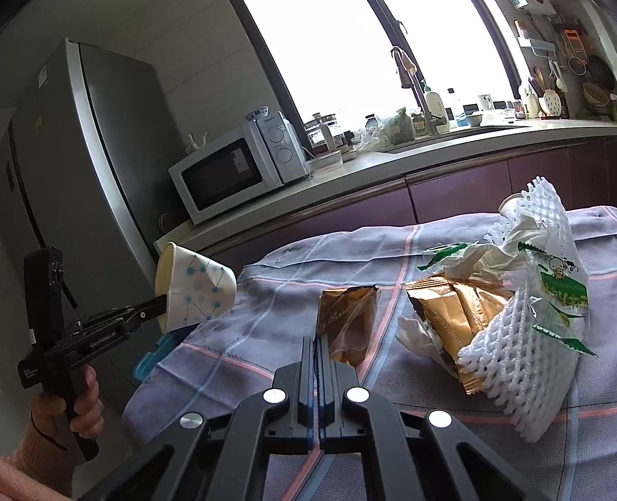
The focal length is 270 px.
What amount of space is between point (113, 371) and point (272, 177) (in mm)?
1112

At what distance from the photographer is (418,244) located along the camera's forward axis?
0.332 meters

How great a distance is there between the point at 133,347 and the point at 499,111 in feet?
6.544

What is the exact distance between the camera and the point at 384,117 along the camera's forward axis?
1.029 meters

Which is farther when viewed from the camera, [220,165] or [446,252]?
[220,165]

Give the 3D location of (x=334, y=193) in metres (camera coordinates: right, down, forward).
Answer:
(0.067, -0.147, 0.663)

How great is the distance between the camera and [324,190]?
663 millimetres

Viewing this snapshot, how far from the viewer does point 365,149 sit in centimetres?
107.9

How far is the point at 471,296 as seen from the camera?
17.0cm

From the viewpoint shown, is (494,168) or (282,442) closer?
(282,442)

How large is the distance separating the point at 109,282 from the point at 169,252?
0.713 m

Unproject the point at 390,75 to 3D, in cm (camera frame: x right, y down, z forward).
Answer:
(41.6, -92.5, 110.7)

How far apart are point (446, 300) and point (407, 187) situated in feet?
1.754

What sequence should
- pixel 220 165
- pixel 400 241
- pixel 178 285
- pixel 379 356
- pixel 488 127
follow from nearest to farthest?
1. pixel 379 356
2. pixel 178 285
3. pixel 400 241
4. pixel 220 165
5. pixel 488 127

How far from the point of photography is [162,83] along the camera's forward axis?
40.15 inches

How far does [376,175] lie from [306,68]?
924 millimetres

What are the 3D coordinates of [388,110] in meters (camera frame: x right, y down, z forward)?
(0.347, -0.630, 1.015)

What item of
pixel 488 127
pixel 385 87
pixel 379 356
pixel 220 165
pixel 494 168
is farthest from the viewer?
pixel 385 87

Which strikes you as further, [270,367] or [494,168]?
[494,168]

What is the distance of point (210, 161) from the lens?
84.4 centimetres

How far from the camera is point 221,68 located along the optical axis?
3.330 ft

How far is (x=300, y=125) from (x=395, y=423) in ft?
4.252

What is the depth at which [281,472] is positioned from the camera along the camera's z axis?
134mm
